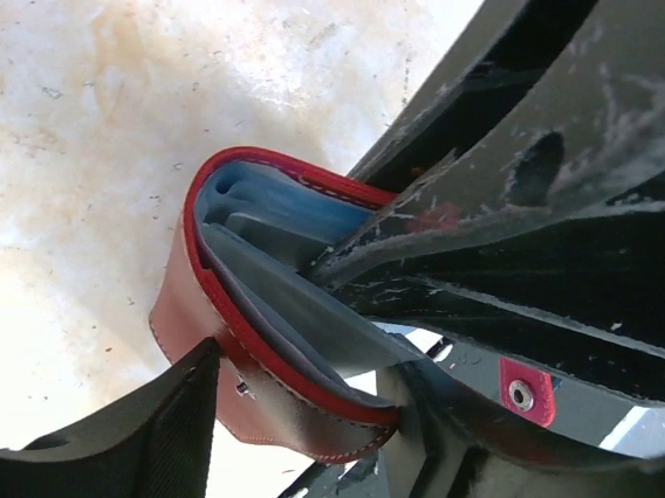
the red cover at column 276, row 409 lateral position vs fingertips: Left by 0.006 m
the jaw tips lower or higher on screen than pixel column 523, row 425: Higher
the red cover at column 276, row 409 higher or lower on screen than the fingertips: Lower
